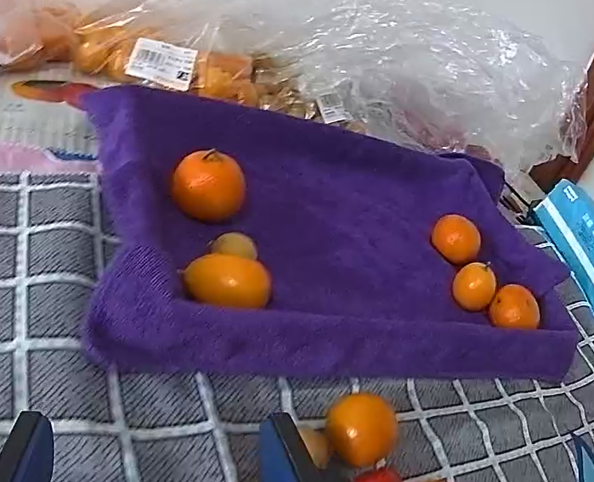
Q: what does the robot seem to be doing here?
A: probably sorting or moving fruit
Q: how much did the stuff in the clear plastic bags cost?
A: can't tell from the photo
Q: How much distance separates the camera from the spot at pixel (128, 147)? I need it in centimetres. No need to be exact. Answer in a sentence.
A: It's 28 cm away.
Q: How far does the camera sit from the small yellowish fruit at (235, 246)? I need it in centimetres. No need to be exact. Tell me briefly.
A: 27 cm.
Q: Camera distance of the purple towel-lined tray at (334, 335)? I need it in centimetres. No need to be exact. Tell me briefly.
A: Looks like 24 cm.
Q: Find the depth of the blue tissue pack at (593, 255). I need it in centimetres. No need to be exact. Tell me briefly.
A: 48 cm, roughly.
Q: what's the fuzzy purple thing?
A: looks like a towel or cloth lining a tray
